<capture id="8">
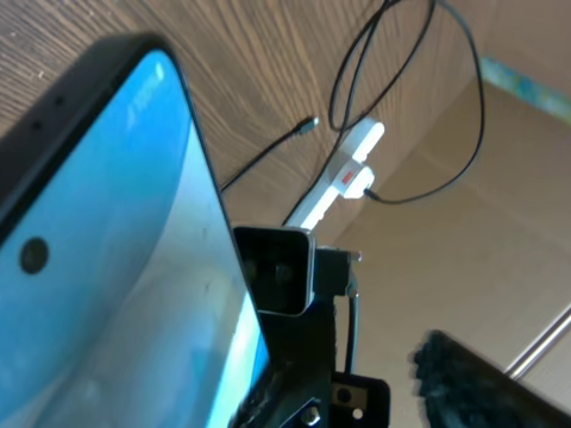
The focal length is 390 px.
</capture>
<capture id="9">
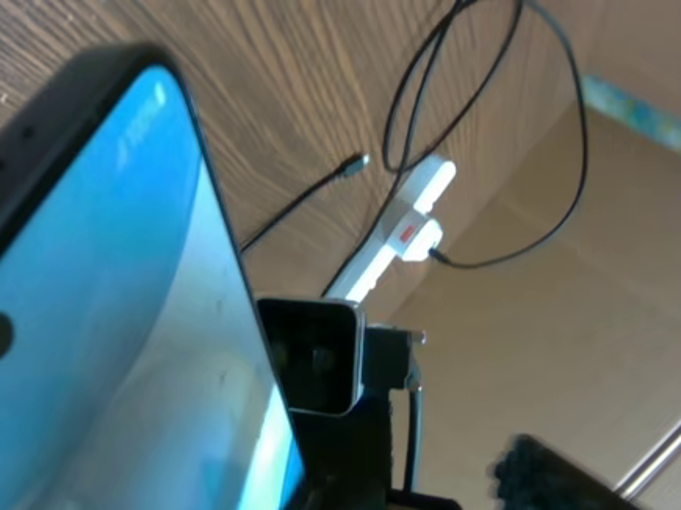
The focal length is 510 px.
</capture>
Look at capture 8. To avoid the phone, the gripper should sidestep right.
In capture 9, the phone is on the left.
